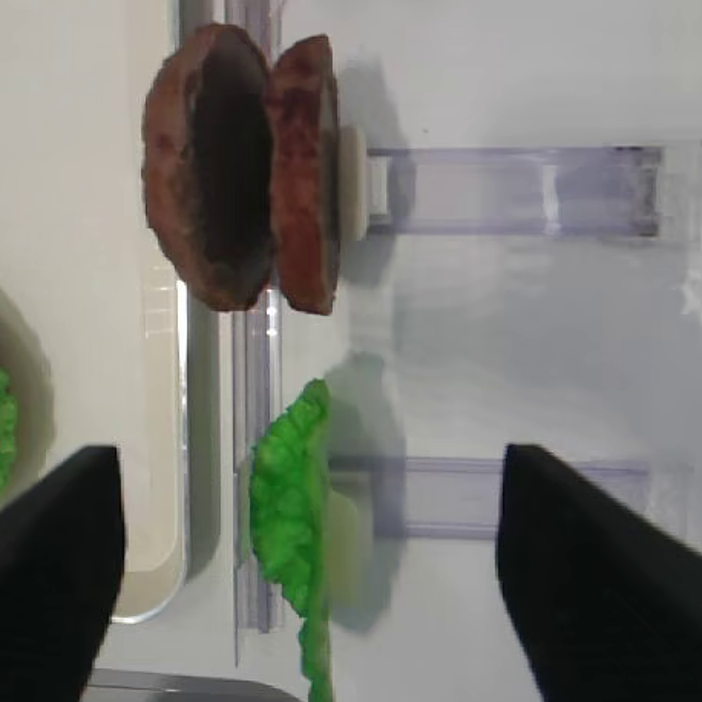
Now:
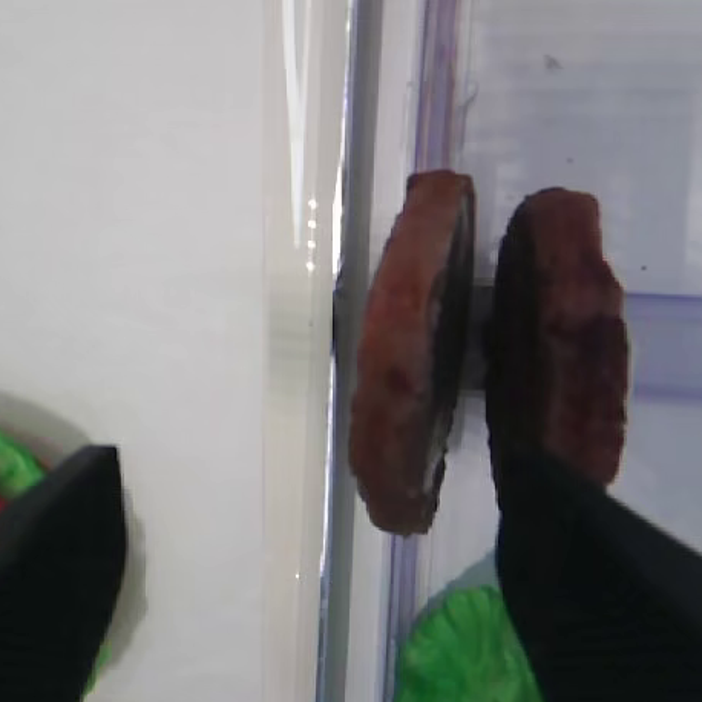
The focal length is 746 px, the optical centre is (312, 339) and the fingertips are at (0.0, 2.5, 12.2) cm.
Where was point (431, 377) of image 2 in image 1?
[192, 144]
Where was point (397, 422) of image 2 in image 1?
[167, 174]
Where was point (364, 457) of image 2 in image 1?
[152, 206]
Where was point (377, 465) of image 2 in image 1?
[160, 209]
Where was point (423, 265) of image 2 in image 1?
[183, 67]
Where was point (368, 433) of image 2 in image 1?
[151, 186]
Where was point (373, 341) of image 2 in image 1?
[149, 119]
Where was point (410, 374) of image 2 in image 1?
[173, 138]
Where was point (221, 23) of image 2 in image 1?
out of view
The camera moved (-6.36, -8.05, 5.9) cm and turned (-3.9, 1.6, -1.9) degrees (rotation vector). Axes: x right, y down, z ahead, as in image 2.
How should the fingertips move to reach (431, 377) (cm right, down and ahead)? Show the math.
Same point in image 1: (192, 144)
Lens distortion: small
Without the rotation = (192, 144) rotated by (3.9, -1.6, 1.9) degrees = (175, 83)
Parallax in y = 83 - 377 = -294 px
Pixels from centre = 83 - 339 = -256 px
Depth = (focal length * move down - pixels from centre * move ahead) / parallax = (746 * (-8.05) - (-256) * 5.9) / (-294) = (-6005.3 - (-1510.4)) / (-294) = -4494.9 / (-294) = 15.3 cm
Right of the camera = (x - centre x) * depth / focal length = (431 - 312) * 15.3 / 746 = 2.4 cm
Down from the camera = (y - centre y) * depth / focal length = (377 - 339) * 15.3 / 746 = 0.8 cm
Offset = (right, down, depth) - fingertips = (2.4, 0.8, 15.3) - (0.0, 2.5, 12.2) = (2.4, -1.7, 3.1) cm
Between the fingers? no
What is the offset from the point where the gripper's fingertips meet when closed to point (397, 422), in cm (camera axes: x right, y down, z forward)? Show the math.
Same point in image 1: (167, 174)
Lens distortion: small
Without the rotation = (167, 174) rotated by (3.9, -1.6, 1.9) degrees = (149, 113)
Parallax in y = 113 - 422 = -309 px
Pixels from centre = 113 - 339 = -226 px
Depth = (focal length * move down - pixels from centre * move ahead) / parallax = (746 * (-8.05) - (-226) * 5.9) / (-309) = (-6005.3 - (-1333.4)) / (-309) = -4671.9 / (-309) = 15.1 cm
Right of the camera = (x - centre x) * depth / focal length = (397 - 312) * 15.1 / 746 = 1.7 cm
Down from the camera = (y - centre y) * depth / focal length = (422 - 339) * 15.1 / 746 = 1.7 cm
Offset = (right, down, depth) - fingertips = (1.7, 1.7, 15.1) - (0.0, 2.5, 12.2) = (1.7, -0.8, 2.9) cm
Between the fingers? no
